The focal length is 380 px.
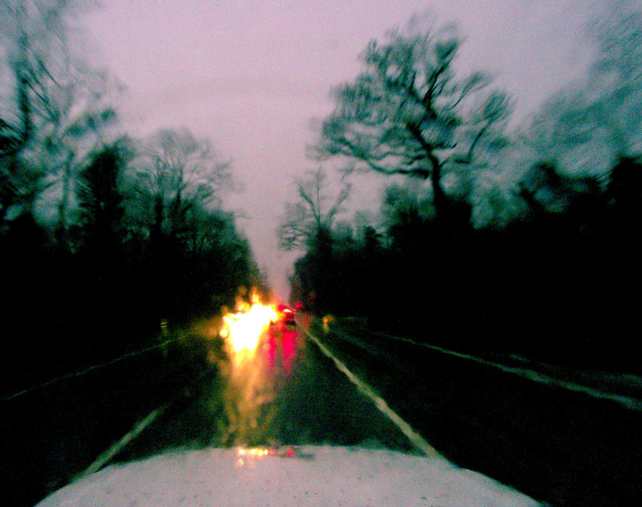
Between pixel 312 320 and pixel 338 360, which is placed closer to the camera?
pixel 338 360

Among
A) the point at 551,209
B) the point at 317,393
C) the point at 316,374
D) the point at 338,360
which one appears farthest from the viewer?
the point at 551,209

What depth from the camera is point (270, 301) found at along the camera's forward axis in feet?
74.9

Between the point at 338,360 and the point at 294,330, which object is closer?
the point at 338,360

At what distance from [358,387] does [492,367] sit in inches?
178

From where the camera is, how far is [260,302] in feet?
74.4

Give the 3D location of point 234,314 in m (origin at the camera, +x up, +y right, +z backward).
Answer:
(-6.28, -9.06, -38.37)

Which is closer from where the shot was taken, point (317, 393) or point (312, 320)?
point (317, 393)

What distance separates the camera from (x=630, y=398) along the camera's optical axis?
259 inches

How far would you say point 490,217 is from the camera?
32652 mm

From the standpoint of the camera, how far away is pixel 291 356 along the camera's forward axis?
2235 centimetres

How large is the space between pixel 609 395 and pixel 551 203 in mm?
22855

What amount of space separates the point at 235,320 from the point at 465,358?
30697 millimetres

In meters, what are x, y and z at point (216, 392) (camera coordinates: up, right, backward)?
(-2.45, -1.86, -6.35)

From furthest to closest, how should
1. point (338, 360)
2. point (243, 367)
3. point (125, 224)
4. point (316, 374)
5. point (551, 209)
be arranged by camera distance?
1. point (125, 224)
2. point (551, 209)
3. point (338, 360)
4. point (243, 367)
5. point (316, 374)

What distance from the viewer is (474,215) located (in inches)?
923

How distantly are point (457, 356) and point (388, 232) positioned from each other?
27.2m

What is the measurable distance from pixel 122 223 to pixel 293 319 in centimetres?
1733

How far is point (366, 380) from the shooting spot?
7176 mm

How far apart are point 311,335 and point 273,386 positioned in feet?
38.6

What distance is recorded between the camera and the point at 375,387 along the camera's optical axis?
21.8 feet

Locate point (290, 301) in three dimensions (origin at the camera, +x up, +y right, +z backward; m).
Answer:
(-2.91, -1.89, -22.98)

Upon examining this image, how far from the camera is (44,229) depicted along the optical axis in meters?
23.7
